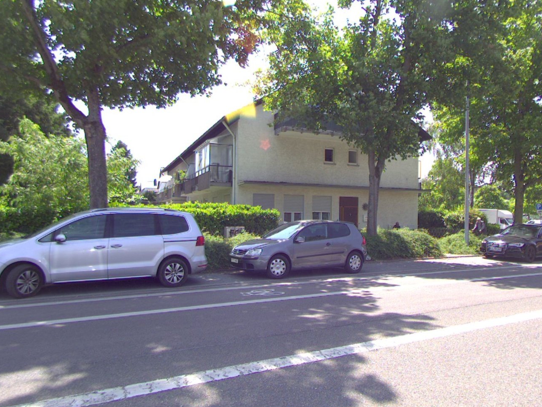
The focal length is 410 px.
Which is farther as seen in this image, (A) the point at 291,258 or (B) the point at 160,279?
(A) the point at 291,258

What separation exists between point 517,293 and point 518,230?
12.2m

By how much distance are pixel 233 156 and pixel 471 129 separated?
12.7m

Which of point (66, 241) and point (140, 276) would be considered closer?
point (66, 241)

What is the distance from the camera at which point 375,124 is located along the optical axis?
50.6 feet

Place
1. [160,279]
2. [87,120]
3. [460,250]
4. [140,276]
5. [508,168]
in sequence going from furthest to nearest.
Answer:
[508,168] → [460,250] → [87,120] → [140,276] → [160,279]

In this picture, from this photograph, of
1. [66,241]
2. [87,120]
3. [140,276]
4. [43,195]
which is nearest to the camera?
[66,241]

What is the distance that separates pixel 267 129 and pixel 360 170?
6331 millimetres

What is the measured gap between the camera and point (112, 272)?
8694 mm

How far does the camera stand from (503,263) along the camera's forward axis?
46.6ft

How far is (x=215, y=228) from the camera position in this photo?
16791 mm

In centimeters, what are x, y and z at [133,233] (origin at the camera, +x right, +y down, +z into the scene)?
(-294, 61, 890)

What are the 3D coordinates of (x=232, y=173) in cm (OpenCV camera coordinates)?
(-206, -158, 2267)

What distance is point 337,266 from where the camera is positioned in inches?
495

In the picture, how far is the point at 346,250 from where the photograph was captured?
11.8 m

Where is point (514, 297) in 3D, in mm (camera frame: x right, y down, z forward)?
(4470, 1649, 7510)

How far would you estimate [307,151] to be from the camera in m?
23.8

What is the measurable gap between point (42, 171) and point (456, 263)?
15.0 meters

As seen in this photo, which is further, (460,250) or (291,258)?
(460,250)

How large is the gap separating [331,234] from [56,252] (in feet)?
22.7

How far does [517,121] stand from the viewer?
19.2 m

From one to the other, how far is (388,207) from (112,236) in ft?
66.4

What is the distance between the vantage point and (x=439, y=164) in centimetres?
3097
